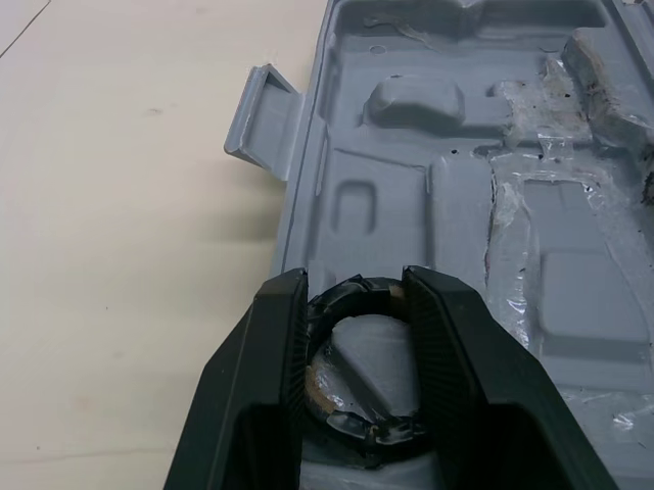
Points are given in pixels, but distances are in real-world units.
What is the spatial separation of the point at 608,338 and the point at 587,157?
0.067m

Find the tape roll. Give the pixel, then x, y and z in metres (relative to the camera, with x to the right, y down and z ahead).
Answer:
[352, 297], at (0.007, 0.013, 0.101)

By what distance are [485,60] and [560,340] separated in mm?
129

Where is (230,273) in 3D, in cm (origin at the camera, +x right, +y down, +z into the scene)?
(-3.3, 0.9, 14.1)

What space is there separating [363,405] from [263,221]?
81 millimetres

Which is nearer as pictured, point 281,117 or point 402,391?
point 402,391

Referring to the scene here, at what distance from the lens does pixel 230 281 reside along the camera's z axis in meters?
0.139

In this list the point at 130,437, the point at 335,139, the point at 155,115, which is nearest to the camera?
the point at 130,437

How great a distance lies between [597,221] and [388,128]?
7.6cm

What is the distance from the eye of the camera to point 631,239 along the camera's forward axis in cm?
11.6

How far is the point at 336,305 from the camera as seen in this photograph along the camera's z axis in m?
0.100

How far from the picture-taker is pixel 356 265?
0.120 meters

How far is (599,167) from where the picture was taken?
0.437 feet

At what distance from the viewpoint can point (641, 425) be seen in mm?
92

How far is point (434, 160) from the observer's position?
13.7 centimetres

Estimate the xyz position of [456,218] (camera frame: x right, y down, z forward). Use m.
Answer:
(0.040, -0.009, 0.122)

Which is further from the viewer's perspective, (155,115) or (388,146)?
(155,115)

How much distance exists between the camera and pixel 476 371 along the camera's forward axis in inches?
2.37
